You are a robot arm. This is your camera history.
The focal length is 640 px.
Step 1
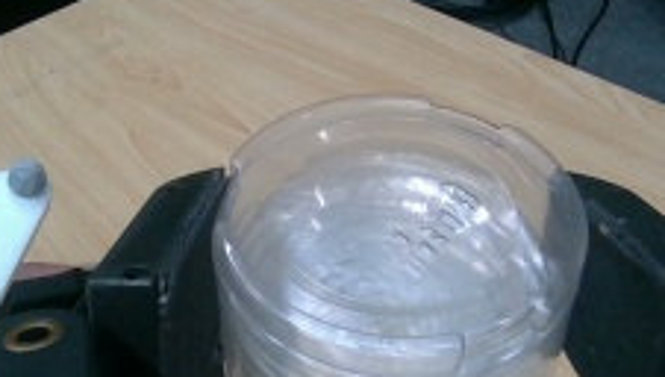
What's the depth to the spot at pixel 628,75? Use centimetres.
146.5 centimetres
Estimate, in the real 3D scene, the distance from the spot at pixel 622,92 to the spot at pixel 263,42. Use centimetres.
25.1 centimetres
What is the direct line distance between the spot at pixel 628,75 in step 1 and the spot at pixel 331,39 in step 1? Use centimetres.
120.6 centimetres
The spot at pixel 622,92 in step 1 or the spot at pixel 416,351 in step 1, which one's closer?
The spot at pixel 416,351 in step 1
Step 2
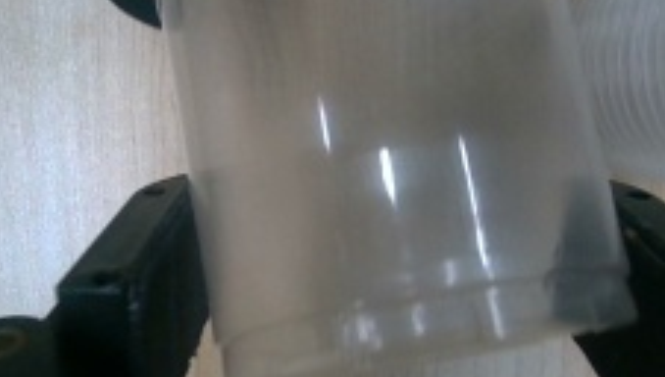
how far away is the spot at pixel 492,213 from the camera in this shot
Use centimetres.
6.8 centimetres
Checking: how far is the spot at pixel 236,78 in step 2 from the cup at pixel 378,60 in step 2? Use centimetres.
2.8 centimetres
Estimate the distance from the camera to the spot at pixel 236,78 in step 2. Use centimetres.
9.0 centimetres
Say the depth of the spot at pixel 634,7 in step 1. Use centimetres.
167.8 centimetres
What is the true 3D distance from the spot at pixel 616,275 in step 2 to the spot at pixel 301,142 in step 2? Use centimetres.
4.1 centimetres
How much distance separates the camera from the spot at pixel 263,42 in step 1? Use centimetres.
47.4 centimetres
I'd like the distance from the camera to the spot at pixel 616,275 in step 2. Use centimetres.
7.7 centimetres
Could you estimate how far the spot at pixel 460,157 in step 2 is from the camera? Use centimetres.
6.8 centimetres
